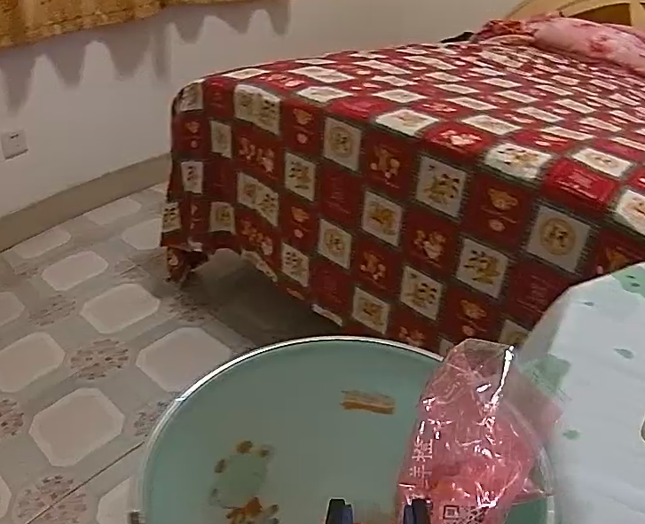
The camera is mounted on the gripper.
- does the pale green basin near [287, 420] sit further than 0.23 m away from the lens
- Yes
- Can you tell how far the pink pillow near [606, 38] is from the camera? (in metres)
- 1.82 m
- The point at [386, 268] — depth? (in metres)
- 0.94 m
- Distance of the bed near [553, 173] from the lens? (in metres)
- 0.68 m
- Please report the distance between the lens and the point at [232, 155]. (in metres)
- 1.14 m
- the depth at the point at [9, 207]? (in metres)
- 1.69 m
